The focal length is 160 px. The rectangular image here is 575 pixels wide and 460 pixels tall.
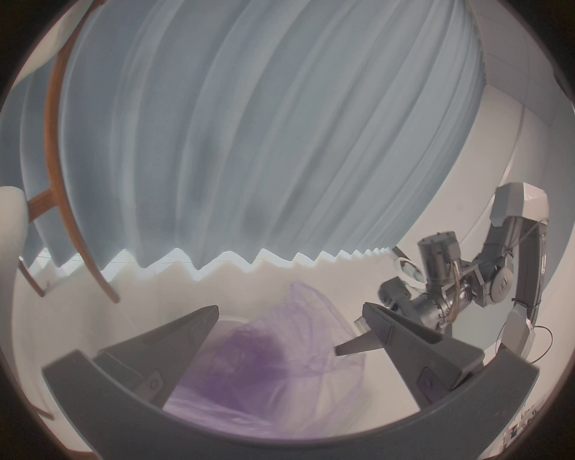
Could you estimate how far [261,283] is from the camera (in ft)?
2.13

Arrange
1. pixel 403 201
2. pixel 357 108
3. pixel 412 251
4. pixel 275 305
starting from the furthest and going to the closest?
pixel 412 251
pixel 403 201
pixel 275 305
pixel 357 108

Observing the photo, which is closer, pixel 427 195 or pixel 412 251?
pixel 427 195

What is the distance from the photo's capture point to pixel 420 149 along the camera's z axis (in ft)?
2.20

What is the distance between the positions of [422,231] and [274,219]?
1935 millimetres

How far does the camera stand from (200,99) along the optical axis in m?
0.28

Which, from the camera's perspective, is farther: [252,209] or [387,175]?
[387,175]

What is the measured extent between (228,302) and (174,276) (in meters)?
0.23

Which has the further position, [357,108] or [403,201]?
[403,201]

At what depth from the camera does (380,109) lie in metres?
0.41

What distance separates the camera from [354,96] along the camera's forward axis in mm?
404

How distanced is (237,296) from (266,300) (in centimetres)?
12.0

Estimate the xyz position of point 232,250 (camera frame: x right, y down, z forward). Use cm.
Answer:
(-23.9, 8.7, 65.1)

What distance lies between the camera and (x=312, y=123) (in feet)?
1.25

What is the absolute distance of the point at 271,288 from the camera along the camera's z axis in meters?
0.65

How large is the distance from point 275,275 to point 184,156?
1.958ft

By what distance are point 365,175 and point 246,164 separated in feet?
1.70

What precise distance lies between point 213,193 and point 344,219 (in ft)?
1.98

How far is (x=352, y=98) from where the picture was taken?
1.346ft

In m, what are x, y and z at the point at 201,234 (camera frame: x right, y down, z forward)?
(-0.257, 0.014, 0.427)

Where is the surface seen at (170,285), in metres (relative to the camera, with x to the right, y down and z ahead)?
(-0.414, 0.196, 0.447)

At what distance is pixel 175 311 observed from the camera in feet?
1.29

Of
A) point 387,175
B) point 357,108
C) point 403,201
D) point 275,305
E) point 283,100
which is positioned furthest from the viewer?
point 403,201
